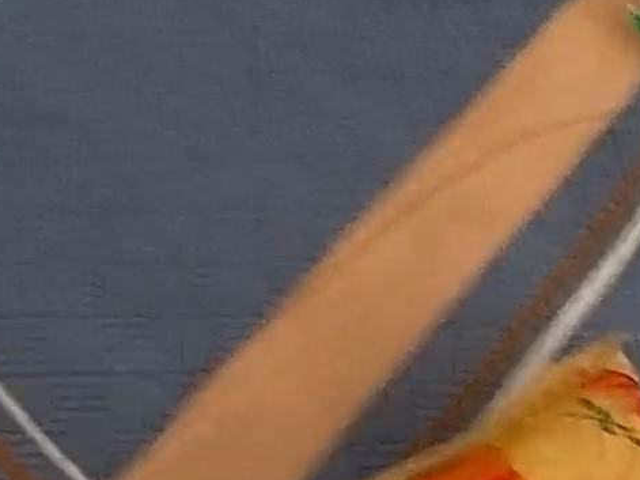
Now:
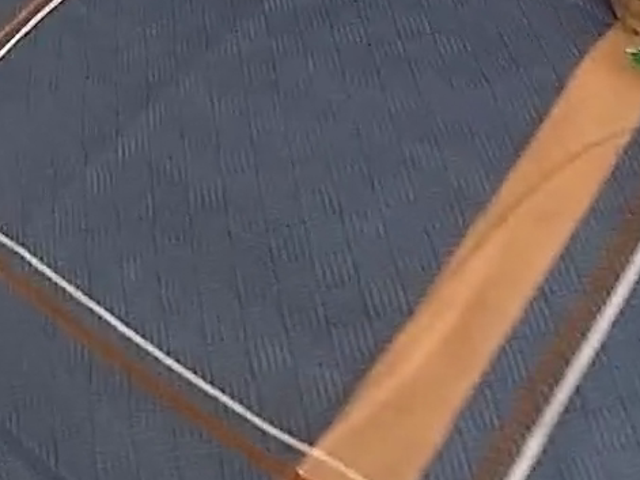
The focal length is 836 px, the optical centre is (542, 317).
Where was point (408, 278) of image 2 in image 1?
[274, 268]
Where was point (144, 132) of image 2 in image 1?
out of view
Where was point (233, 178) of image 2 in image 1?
[76, 83]
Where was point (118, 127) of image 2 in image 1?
out of view
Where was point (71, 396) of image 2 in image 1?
out of view
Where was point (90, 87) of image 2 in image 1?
out of view
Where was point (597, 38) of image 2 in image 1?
out of view
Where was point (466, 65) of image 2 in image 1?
out of view
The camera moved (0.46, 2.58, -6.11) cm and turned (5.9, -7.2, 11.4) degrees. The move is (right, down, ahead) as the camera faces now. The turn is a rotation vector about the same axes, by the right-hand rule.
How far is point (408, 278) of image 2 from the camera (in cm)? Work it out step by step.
In image 1: (274, 268)
Lens distortion: too large to triangulate
Depth by eye: about 22.1 cm
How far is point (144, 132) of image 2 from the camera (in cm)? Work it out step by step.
In image 1: out of view, so can't triangulate
Depth by eye: about 23.5 cm
